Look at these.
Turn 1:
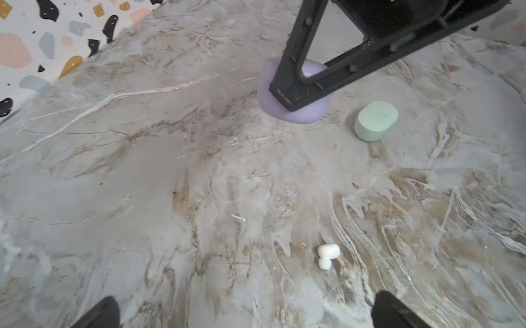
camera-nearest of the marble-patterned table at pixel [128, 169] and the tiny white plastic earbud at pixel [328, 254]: the tiny white plastic earbud
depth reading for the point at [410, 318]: 8 cm
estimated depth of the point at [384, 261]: 27 cm
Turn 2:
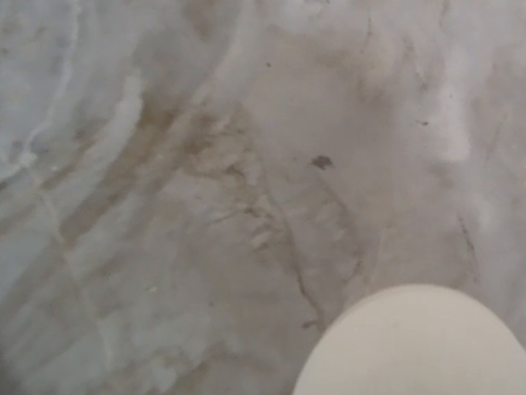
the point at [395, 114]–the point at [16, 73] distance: 8 cm
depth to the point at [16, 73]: 13 cm
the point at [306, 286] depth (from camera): 11 cm
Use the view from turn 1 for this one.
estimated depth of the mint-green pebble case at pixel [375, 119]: 34 cm
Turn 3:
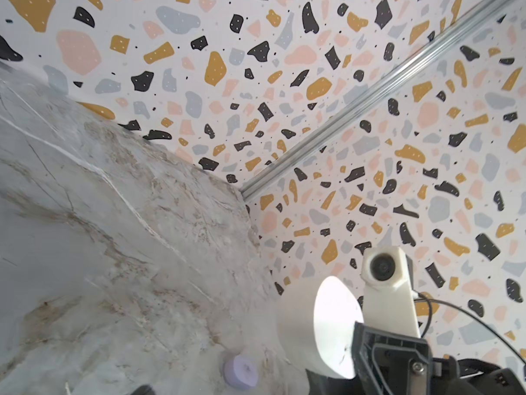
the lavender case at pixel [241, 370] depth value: 43 cm
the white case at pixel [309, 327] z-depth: 12 cm
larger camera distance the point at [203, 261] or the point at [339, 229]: the point at [339, 229]
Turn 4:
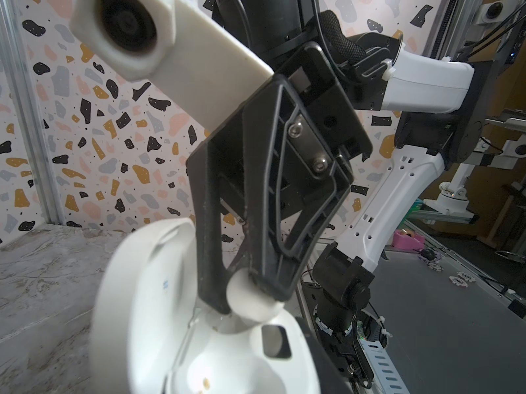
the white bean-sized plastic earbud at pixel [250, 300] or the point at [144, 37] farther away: the point at [144, 37]
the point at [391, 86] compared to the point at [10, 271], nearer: the point at [391, 86]
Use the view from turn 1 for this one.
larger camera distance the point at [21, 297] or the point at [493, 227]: the point at [493, 227]
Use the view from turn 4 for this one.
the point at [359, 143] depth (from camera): 13 cm
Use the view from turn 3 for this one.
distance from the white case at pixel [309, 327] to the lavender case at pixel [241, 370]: 38 cm
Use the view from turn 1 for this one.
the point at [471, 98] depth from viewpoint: 41 cm
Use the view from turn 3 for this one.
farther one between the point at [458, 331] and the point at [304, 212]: the point at [304, 212]
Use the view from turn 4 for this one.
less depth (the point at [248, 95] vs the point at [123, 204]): the point at [248, 95]
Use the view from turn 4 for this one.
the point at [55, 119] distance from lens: 57 cm
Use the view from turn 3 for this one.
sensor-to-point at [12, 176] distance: 37 cm
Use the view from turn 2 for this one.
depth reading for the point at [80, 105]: 12 cm
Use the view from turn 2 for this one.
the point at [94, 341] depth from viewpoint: 12 cm
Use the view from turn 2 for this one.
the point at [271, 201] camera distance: 11 cm
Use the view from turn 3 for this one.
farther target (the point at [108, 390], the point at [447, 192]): the point at [447, 192]
